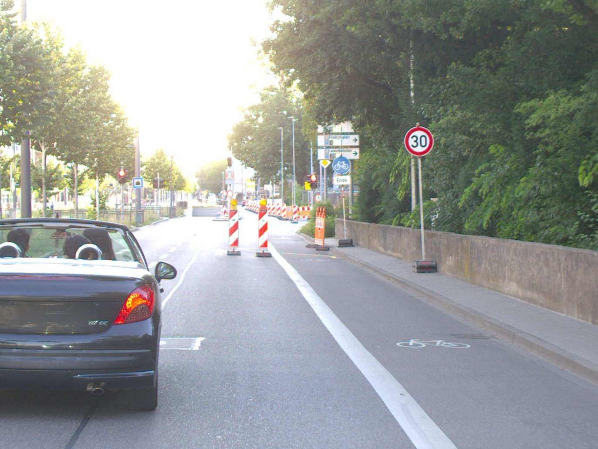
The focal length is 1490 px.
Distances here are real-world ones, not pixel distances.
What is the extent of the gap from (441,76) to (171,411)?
25.5 metres

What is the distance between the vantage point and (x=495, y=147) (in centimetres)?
3105

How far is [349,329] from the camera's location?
18245 mm

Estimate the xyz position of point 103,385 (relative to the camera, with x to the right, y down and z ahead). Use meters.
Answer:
(-1.28, 1.05, 9.75)

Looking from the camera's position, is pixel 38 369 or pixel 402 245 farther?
pixel 402 245

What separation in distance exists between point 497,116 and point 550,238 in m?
3.41

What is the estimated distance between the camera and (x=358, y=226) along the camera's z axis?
54787mm

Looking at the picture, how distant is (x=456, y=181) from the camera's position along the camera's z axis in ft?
109

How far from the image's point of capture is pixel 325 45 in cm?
4265

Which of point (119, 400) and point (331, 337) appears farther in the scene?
point (331, 337)

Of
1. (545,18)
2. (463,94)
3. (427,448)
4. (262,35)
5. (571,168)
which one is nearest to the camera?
(427,448)

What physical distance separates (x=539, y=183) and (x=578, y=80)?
96.0 inches

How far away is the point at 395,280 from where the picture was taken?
28.9 meters

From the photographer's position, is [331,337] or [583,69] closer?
[331,337]

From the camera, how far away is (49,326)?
9.79m

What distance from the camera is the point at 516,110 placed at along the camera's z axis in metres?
26.3

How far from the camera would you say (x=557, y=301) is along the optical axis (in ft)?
64.3

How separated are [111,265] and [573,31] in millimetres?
16771

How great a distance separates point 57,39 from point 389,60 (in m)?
12.6

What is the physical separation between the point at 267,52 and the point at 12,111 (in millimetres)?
10218

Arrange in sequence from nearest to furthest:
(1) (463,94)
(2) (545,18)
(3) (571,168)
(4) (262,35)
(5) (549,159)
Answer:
(3) (571,168), (5) (549,159), (2) (545,18), (1) (463,94), (4) (262,35)

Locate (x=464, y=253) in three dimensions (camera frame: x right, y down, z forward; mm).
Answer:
(3107, 536, 28105)

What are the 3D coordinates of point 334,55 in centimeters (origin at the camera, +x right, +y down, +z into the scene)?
(103, -481, 4283)
